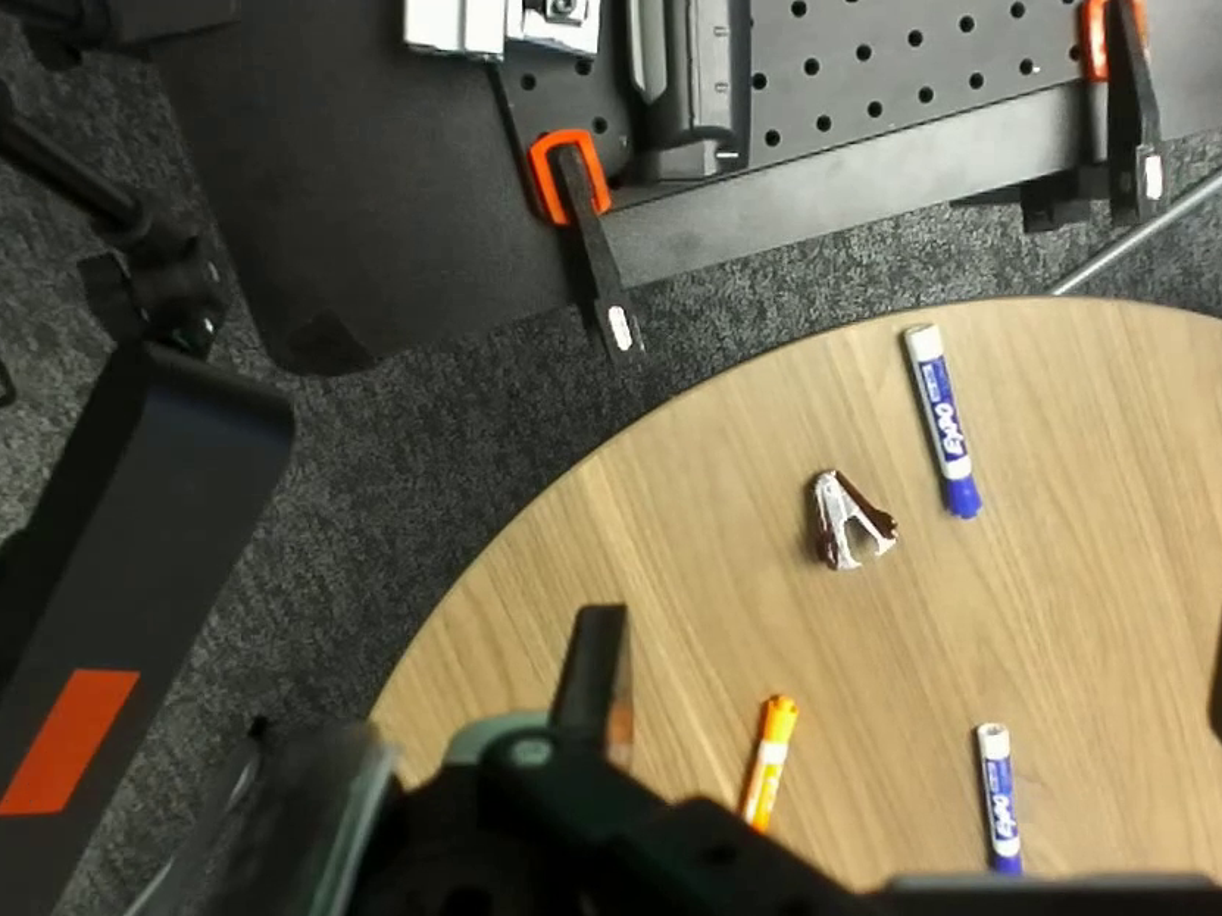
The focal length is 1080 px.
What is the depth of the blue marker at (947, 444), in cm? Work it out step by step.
True span ≈ 11.8 cm
Edges: (919, 327), (966, 518)
Span in pixels = √((966 - 919)² + (518 - 327)²) = 197 px
Distance from the camera = focal length × true span / span in pixels = 1080 × 11.8 / 197 = 64.7 cm
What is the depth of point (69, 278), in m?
1.215
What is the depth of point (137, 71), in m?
1.147
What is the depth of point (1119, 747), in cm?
72.9
